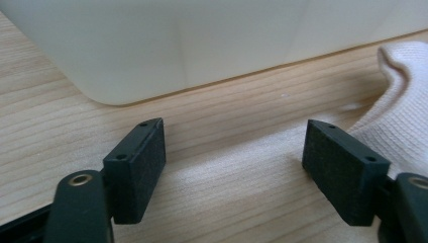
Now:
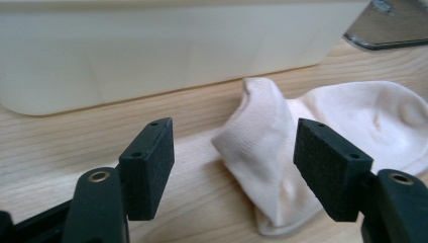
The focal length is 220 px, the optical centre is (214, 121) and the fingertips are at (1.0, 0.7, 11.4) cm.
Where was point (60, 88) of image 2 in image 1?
[143, 72]
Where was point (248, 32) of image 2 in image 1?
out of view
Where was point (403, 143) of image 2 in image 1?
out of view
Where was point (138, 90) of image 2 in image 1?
[229, 70]
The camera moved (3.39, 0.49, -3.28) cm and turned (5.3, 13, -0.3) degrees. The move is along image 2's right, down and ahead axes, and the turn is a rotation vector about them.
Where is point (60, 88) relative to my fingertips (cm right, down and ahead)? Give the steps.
In image 1: (143, 72)
Lens distortion: small, but the shift is too small to rely on once the turn is undone
Depth by eye ≈ 12.4 cm
Right of the camera = (x - centre x) · depth / focal length = (60 - 214) · 12.4 / 220 = -8.7 cm
Down from the camera = (y - centre y) · depth / focal length = (88 - 121) · 12.4 / 220 = -1.9 cm
From the fingertips = (right, down, depth) - fingertips = (-8.7, -1.9, 12.4) - (1.0, 0.7, 11.4) = (-9.7, -2.6, 1.0) cm
Would closing now pinch that exact spot? no
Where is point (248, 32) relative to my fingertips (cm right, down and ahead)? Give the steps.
In image 1: out of view, so can't triangulate
Depth by eye ≈ 14.8 cm
Right of the camera = (x - centre x) · depth / focal length = (248 - 214) · 14.8 / 220 = 2.3 cm
Down from the camera = (y - centre y) · depth / focal length = (32 - 121) · 14.8 / 220 = -6.0 cm
From the fingertips = (right, down, depth) - fingertips = (2.3, -6.0, 14.8) - (1.0, 0.7, 11.4) = (1.3, -6.7, 3.4) cm
Would closing now pinch that exact spot? no
